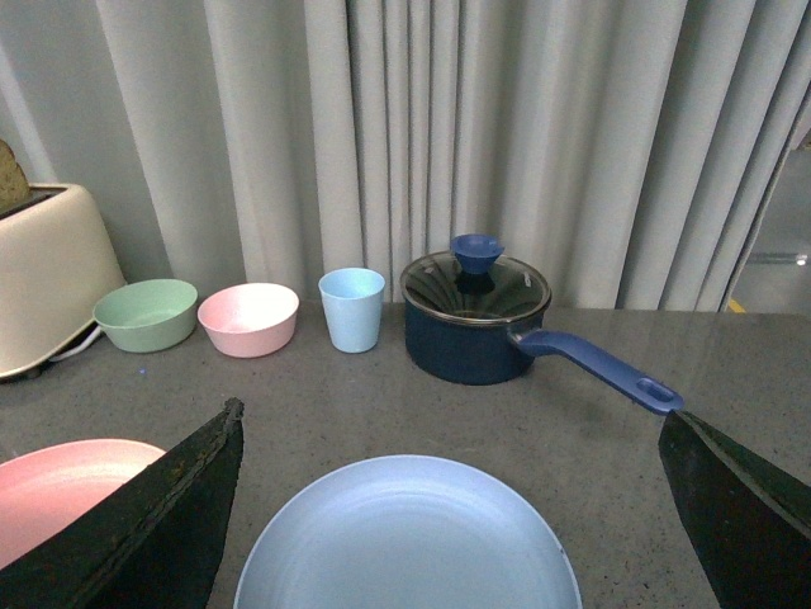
The light blue plate at (408,539) stays where it is. Does the pink plate at (63,487) need to be moved left or right to reach it?
[A] right [B] left
[A] right
Considering only up and down in the image, which one takes the gripper away from the pink plate at (63,487)?
[A] up [B] down
[A] up
Gripper should avoid the light blue plate at (408,539). Up or down in the image?
[A] down [B] up
[B] up
